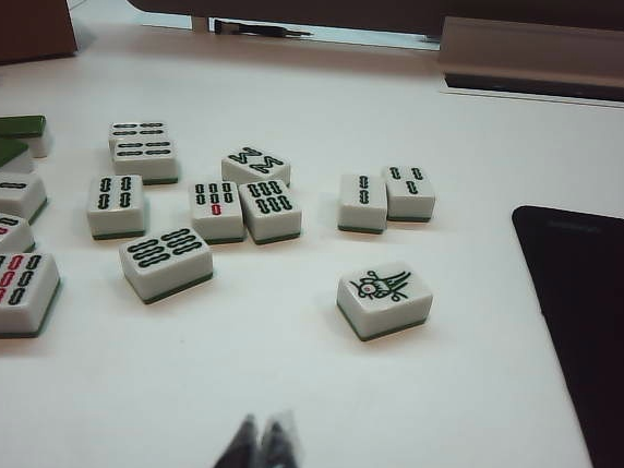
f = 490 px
Prompt: Give the depth of the surface at <390, 203> relative to the camera. Measure in mm. Tell me briefly.
Response: It's about 353 millimeters away.

Prompt: Is the surface at <142, 206> less than 430 millimeters away from where the picture was taken?
Response: yep

Prompt: Along the viewing direction, how far away is the surface at <423, 208>, in mm? Tell me briefly.
Response: It's about 357 millimeters away.

